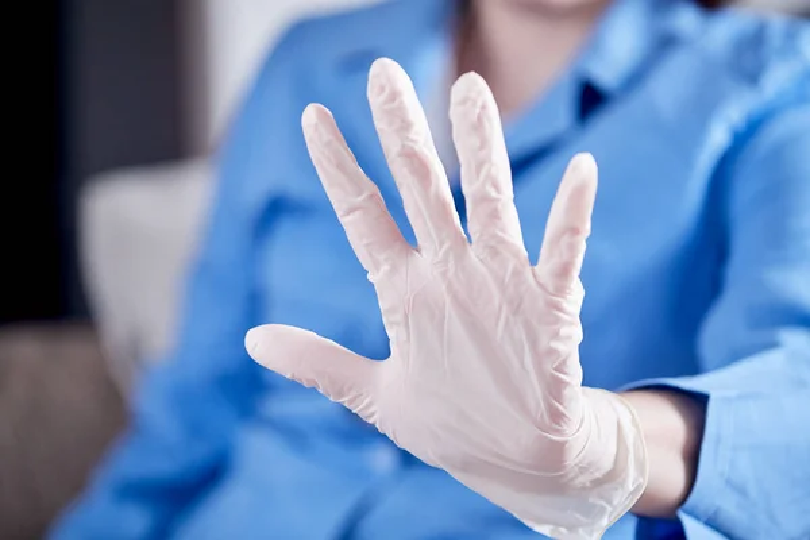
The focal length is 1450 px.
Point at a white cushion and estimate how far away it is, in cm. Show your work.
Location: (139, 255)
Edge pixels: (123, 388), (155, 166)
Apparent size = √((155 − 123)² + (388 − 166)²) = 224 px
True size ≈ 28.0 cm
Distance = focal length × true size / apparent size = 1450 × 28.0 / 224 = 181.2 cm
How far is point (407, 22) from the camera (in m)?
1.153
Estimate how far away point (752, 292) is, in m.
0.847
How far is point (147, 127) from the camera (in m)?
2.453
